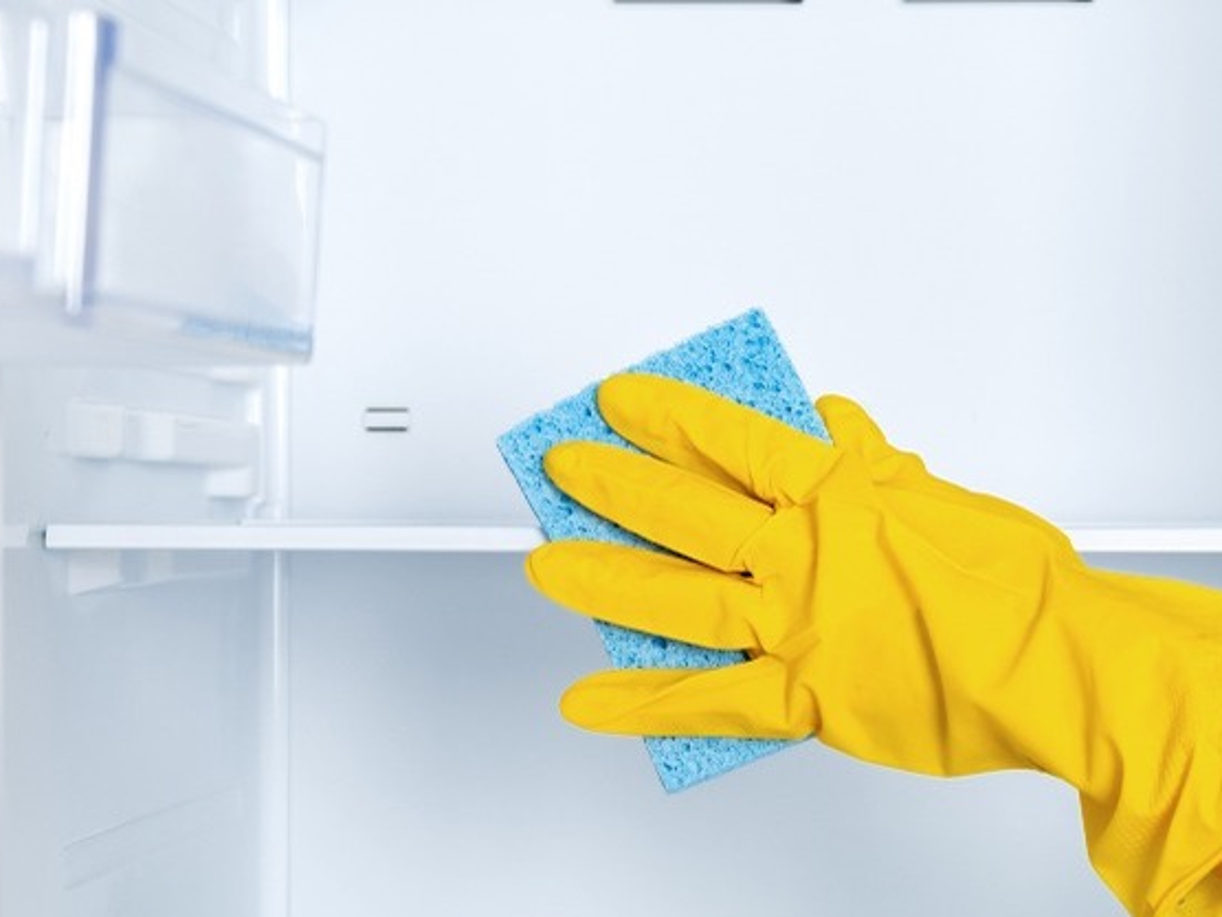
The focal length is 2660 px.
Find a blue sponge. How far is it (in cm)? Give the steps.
Pixel: (576, 416)
Edges: (664, 786), (678, 346)
Apparent size = sqrt((678 - 664)**2 + (786 - 346)**2) = 440 px
True size ~ 13.3 cm
Depth = focal length * true size / apparent size = 2660 * 13.3 / 440 = 80.4 cm
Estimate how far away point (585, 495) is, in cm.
79.0
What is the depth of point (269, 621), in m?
1.03
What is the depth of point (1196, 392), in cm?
98.4
